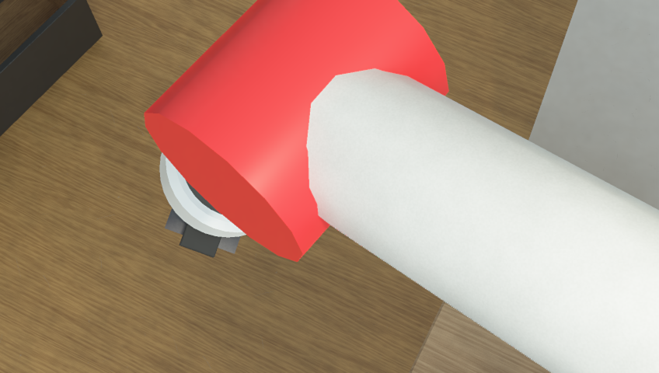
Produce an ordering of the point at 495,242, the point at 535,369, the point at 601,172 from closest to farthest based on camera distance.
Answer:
the point at 495,242 < the point at 535,369 < the point at 601,172

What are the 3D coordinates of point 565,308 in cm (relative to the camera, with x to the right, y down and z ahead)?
(7.1, 3.7, 30.9)

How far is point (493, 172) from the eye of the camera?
0.33 metres

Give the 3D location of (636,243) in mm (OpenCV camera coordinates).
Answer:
(92, 17, 307)

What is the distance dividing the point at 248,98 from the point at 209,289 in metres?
1.34

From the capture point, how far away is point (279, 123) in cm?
36.4

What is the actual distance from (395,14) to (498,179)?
8.5 centimetres

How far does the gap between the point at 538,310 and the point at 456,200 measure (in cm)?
4.4

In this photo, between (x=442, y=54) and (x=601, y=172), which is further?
(x=442, y=54)

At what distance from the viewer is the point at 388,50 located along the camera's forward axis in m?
0.38

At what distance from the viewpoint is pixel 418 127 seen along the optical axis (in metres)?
0.35

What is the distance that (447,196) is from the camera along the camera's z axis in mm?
335

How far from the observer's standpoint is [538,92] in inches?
70.97

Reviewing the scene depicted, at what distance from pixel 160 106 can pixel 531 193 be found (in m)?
0.14

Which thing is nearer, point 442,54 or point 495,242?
point 495,242

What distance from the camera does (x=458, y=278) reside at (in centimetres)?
33.4

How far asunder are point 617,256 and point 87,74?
1642 millimetres

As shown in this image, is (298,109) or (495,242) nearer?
(495,242)

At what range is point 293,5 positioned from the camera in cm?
38.4

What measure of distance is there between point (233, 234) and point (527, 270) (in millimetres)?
255

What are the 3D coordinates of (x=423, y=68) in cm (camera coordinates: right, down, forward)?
(3.6, -4.5, 38.9)

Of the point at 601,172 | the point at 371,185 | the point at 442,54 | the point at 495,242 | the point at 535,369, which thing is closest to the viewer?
the point at 495,242

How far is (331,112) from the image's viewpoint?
36.4cm
